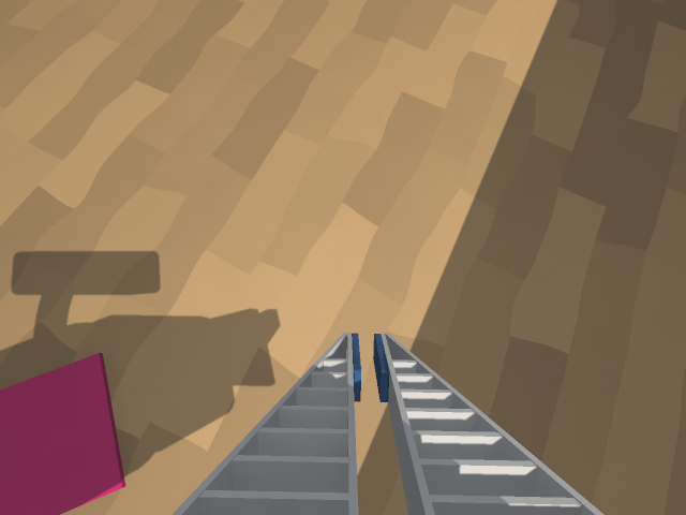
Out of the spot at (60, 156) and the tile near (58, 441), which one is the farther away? The spot at (60, 156).
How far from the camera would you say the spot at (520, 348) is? 0.238 meters.
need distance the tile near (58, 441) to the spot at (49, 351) 0.056 meters.
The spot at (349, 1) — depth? 0.345 meters.
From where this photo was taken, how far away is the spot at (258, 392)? 0.228 meters.
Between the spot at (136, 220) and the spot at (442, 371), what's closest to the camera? The spot at (442, 371).
